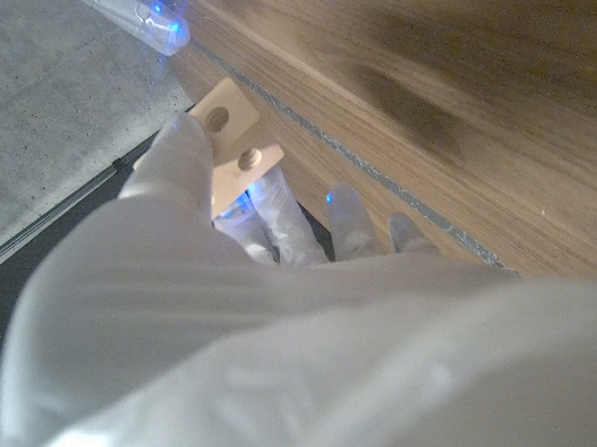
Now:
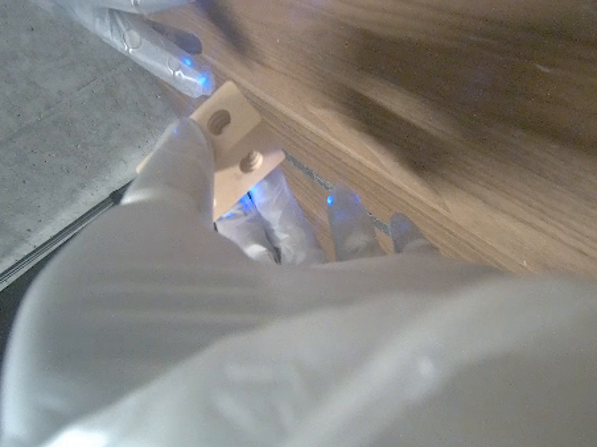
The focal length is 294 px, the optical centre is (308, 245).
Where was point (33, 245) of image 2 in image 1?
[38, 214]
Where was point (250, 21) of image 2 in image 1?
out of view
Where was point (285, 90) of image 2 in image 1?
[293, 36]
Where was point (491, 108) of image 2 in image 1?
[521, 31]
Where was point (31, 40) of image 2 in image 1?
out of view
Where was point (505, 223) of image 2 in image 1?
[525, 168]
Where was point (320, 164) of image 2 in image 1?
[328, 120]
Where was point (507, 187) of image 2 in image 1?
[531, 126]
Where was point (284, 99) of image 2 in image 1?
[291, 47]
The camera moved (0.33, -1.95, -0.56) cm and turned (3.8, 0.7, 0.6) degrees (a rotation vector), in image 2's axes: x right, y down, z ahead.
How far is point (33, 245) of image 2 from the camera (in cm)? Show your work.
In image 1: (38, 214)
Lens distortion: small
With the camera's turn undone = (38, 214) rotated by (-3.8, -0.7, -0.6) degrees = (32, 236)
Shift in y = 236 − 245 = -9 px, too small to triangulate
Estimated depth ≈ 81.1 cm
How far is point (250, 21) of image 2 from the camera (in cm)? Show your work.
In image 1: out of view, so can't triangulate
Estimated depth ≈ 27.1 cm
